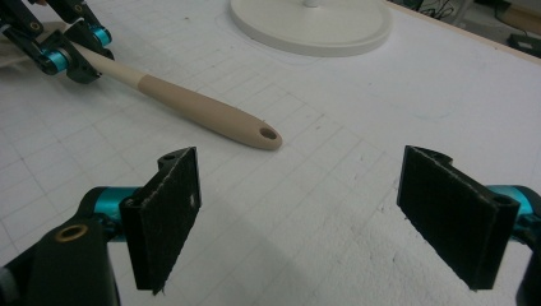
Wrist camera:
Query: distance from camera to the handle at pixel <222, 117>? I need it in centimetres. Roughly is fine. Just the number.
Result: 20
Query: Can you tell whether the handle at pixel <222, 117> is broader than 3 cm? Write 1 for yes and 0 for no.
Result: 0
